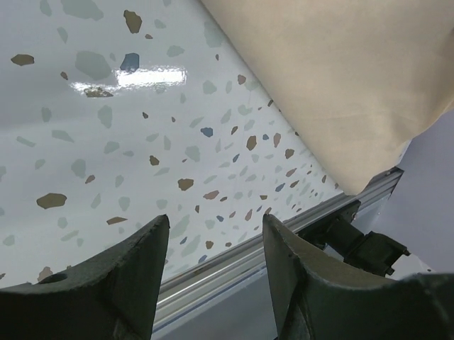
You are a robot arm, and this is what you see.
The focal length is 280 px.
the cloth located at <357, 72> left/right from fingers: right: 132 mm
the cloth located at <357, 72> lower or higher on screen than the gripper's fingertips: higher
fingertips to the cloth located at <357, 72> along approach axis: 169 mm
